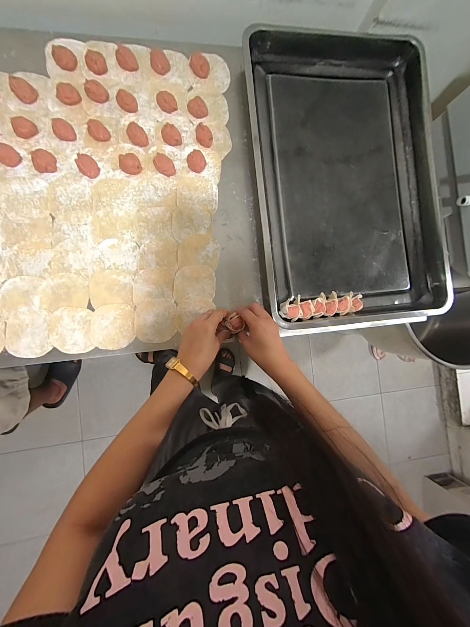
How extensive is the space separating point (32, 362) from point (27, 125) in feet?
1.345

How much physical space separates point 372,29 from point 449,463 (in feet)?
6.123

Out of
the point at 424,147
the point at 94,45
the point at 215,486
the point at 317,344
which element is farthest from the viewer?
the point at 317,344

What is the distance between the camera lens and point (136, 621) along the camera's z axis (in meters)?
0.127

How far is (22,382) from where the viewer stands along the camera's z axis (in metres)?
0.793

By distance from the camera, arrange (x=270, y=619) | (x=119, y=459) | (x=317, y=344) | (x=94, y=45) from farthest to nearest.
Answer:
(x=317, y=344) → (x=94, y=45) → (x=119, y=459) → (x=270, y=619)

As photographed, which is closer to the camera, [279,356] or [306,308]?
[279,356]

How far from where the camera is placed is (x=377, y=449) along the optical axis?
52.51 inches

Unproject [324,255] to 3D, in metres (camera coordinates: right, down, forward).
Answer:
(0.187, -0.121, 0.507)

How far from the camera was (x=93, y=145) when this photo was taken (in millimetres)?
444

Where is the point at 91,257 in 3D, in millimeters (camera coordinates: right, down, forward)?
(-259, -101, 436)

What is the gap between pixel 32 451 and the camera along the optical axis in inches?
42.90

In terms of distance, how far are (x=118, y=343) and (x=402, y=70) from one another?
832 millimetres

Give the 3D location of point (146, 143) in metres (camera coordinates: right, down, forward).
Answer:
(-0.167, -0.320, 0.455)

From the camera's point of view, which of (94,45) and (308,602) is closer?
(308,602)

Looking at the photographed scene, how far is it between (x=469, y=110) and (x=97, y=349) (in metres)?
0.987

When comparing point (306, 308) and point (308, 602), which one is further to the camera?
point (306, 308)

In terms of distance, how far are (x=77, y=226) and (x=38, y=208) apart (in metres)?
0.069

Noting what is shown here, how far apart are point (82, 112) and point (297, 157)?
0.415 meters

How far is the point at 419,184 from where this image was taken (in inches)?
20.80

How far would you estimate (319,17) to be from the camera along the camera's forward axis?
1.730 ft

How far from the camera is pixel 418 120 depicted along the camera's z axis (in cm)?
53.2

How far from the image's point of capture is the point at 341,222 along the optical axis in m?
0.521
